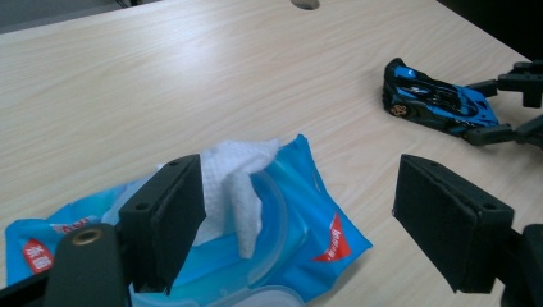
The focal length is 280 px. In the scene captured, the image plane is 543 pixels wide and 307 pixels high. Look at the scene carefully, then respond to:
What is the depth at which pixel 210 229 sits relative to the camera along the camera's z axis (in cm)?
15.5

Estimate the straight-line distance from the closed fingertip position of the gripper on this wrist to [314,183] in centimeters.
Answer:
8.5

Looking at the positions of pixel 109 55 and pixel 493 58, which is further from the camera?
pixel 493 58

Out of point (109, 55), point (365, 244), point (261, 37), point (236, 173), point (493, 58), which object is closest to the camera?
point (236, 173)

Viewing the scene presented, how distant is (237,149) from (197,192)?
58 mm

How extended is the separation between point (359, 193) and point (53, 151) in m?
0.287

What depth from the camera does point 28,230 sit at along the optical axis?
16.0 cm

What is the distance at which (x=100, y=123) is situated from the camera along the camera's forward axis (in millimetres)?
272

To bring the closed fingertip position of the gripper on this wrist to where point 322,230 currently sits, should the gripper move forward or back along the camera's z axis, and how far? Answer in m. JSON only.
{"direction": "forward", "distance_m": 0.066}

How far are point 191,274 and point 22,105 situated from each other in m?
0.260

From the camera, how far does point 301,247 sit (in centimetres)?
17.4

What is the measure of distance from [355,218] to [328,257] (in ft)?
0.300

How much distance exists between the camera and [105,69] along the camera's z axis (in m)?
0.310

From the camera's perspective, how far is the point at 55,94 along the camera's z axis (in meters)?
0.283

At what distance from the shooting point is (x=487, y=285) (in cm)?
6.8

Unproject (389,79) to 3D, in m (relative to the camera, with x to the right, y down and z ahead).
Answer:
(0.138, -0.086, 0.323)

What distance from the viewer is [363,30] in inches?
16.73

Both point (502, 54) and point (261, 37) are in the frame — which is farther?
point (502, 54)

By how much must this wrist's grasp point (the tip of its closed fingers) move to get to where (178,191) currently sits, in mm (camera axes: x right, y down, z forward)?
(-37, 4, -32)

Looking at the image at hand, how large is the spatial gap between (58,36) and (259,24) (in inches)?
9.80

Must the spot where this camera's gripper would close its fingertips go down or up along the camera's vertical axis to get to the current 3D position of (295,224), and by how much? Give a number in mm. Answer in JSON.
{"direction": "down", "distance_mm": 36}

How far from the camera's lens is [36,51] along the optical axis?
0.309m

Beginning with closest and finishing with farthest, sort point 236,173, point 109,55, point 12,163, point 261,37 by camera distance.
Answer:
point 236,173, point 12,163, point 109,55, point 261,37

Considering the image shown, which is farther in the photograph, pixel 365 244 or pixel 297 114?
pixel 297 114

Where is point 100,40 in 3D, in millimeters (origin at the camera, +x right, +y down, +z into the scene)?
(-207, -137, 333)

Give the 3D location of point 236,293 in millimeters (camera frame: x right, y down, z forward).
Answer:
(-20, 77, 153)

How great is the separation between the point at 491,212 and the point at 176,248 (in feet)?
0.263
